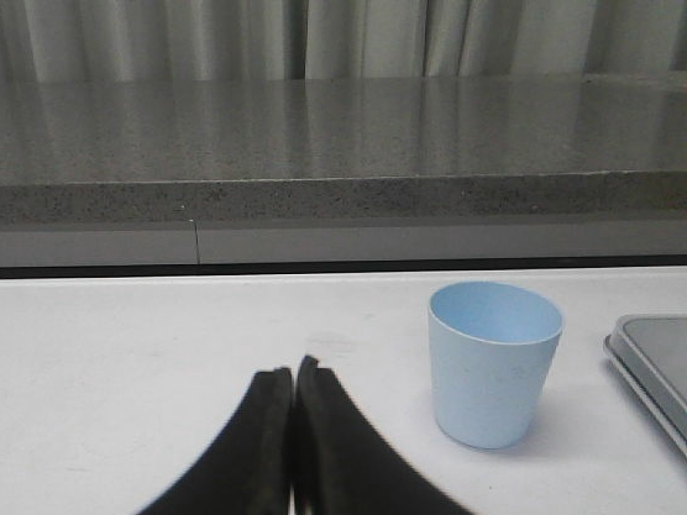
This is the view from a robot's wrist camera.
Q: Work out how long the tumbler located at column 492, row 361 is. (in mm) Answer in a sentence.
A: I'd say 103 mm.
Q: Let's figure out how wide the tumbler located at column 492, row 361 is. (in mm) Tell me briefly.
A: Close to 66 mm.
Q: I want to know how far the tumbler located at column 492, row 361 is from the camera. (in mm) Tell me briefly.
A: About 333 mm from the camera.
